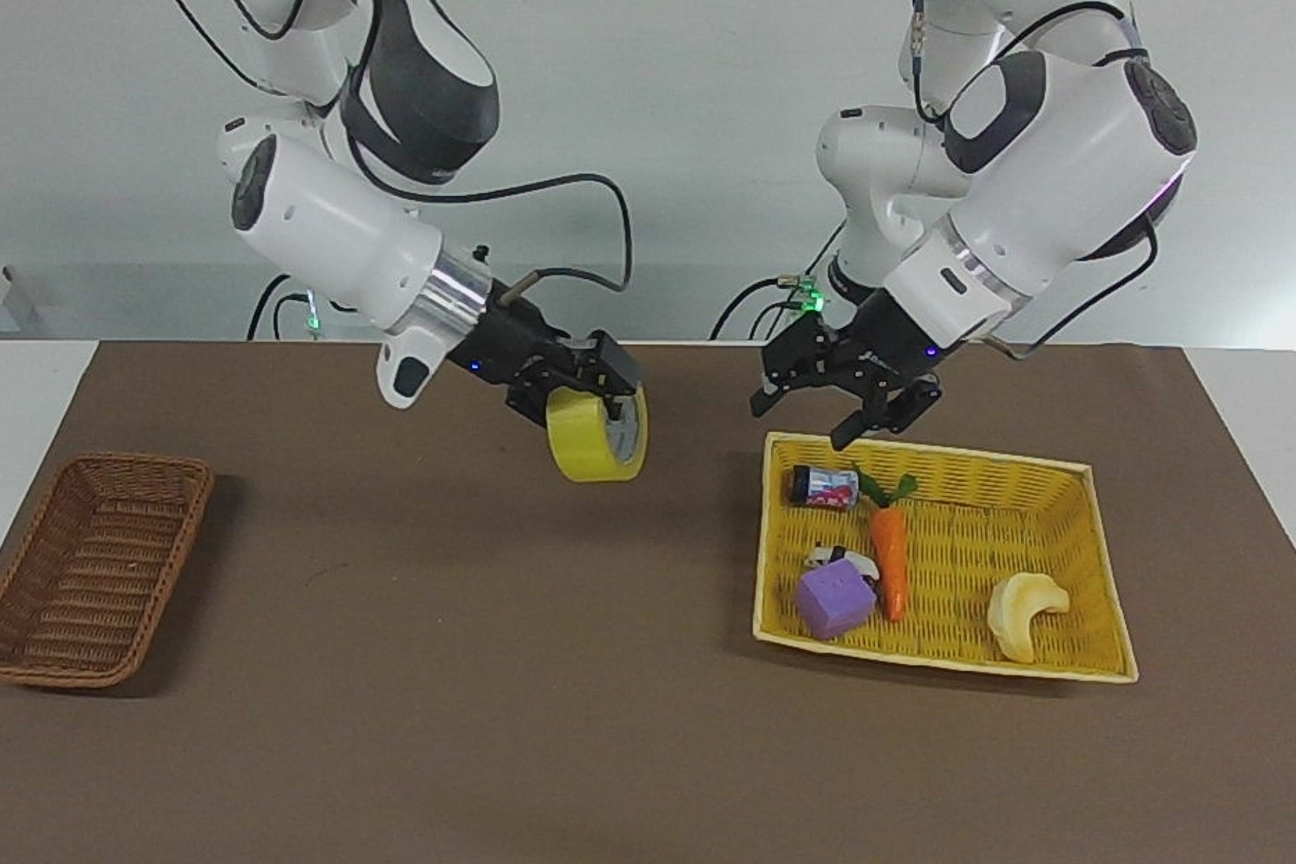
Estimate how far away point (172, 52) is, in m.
1.523
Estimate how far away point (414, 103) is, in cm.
57.5
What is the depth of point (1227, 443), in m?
1.149
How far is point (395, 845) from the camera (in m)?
0.832
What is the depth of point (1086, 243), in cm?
54.8
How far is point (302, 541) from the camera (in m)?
1.043
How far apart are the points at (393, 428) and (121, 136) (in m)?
1.004
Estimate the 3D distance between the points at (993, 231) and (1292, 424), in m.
0.937
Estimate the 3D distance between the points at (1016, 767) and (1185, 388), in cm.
67.8
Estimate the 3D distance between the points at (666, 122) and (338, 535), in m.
1.074
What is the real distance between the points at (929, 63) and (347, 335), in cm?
89.3
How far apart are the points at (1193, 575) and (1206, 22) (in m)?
1.115
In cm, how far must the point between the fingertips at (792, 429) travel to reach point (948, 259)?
21.0
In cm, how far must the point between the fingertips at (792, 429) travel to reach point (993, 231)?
23.7
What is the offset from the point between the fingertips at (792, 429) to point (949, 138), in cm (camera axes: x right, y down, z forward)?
8.1, -19.9, -13.6
